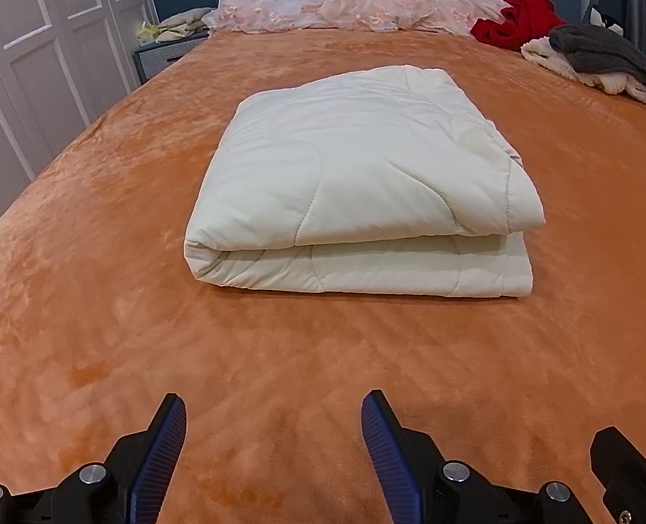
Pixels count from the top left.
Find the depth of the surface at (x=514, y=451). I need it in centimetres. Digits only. 17.9
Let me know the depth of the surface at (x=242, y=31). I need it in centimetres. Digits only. 118.2
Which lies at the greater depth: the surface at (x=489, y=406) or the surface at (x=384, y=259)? surface at (x=384, y=259)
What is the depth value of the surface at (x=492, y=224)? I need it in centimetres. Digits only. 21.7
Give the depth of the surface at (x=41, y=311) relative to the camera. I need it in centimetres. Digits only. 26.1
